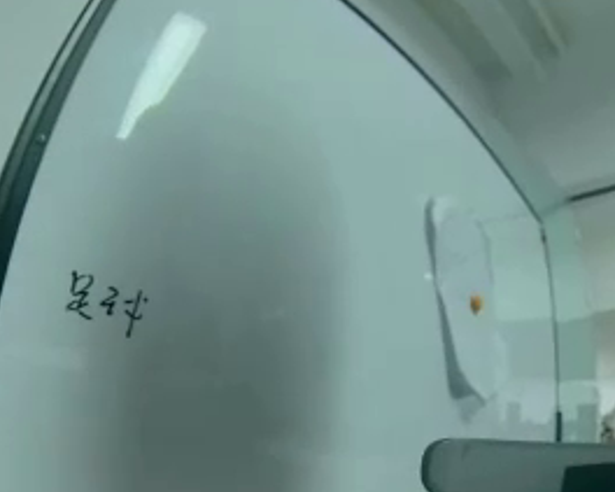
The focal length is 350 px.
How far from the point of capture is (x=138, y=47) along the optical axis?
262mm

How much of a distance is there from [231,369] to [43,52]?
0.269 m

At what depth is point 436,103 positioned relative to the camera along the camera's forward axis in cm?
67.2

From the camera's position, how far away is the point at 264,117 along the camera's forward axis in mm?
331

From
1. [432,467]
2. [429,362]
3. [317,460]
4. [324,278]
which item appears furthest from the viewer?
[429,362]

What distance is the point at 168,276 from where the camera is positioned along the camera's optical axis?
22.0 cm

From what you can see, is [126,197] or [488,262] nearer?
[126,197]

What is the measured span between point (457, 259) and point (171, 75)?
1.431 ft

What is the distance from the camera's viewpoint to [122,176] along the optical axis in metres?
0.220

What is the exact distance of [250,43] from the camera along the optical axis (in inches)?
14.02

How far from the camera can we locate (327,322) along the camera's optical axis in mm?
305

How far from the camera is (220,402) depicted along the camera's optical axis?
0.703 feet

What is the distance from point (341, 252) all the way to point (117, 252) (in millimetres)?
207

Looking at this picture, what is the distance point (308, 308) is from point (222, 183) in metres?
0.124

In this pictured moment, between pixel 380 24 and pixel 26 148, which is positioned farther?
pixel 380 24

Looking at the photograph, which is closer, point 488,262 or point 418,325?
point 418,325

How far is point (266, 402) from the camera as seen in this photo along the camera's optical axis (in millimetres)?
239

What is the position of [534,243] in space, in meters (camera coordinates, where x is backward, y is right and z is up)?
(-0.953, 0.637, 0.032)

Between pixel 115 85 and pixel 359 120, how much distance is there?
0.957ft

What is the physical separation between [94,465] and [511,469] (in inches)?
8.07

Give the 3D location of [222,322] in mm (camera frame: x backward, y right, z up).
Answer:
(-236, -59, -52)

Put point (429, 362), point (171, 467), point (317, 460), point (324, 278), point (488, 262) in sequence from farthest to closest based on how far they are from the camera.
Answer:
point (488, 262) → point (429, 362) → point (324, 278) → point (317, 460) → point (171, 467)

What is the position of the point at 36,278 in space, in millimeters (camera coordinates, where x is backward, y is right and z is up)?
(-163, -151, -11)
